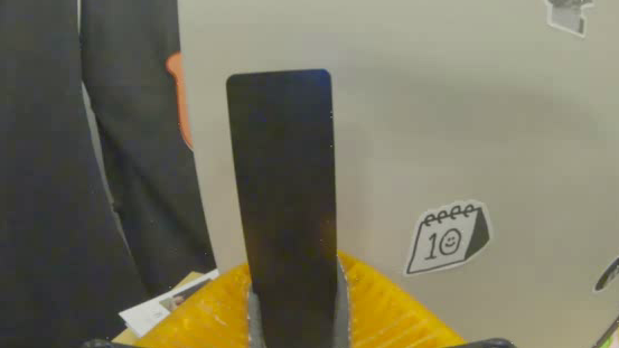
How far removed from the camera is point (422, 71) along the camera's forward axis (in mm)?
153

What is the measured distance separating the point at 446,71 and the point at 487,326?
196mm

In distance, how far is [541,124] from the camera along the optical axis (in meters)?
0.162

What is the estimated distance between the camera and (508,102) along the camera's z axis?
0.519 ft

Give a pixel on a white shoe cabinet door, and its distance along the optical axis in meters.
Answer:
[463,46], 0.148 meters

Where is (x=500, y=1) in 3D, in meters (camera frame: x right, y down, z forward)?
(0.094, -0.091, 0.140)

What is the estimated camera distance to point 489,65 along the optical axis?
0.152m

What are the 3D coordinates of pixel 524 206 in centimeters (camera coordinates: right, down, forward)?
(11.9, 2.4, 17.9)

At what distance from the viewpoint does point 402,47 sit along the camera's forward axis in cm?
14.9

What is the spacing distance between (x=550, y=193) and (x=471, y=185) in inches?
2.16

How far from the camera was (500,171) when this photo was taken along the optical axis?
171mm

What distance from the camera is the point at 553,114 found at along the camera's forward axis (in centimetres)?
16.0

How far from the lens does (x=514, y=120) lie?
161 mm
